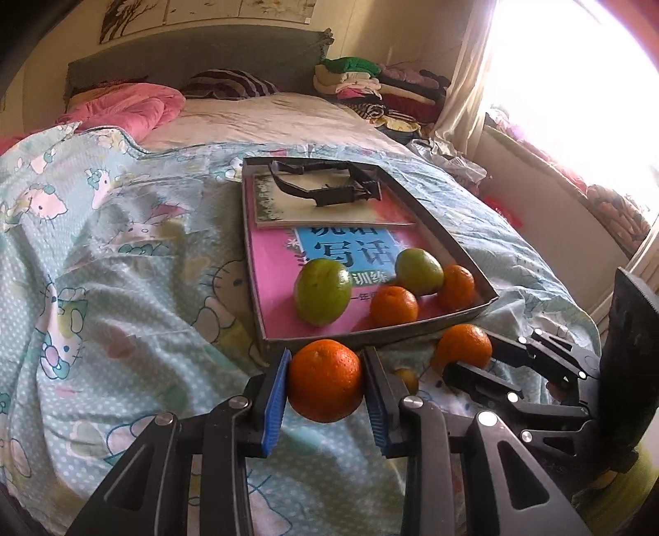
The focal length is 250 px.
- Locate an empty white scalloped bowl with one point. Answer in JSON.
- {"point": null}
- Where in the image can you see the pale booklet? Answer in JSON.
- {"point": [288, 210]}
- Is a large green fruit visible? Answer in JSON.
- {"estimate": true}
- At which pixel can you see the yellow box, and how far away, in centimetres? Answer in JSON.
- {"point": null, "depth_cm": null}
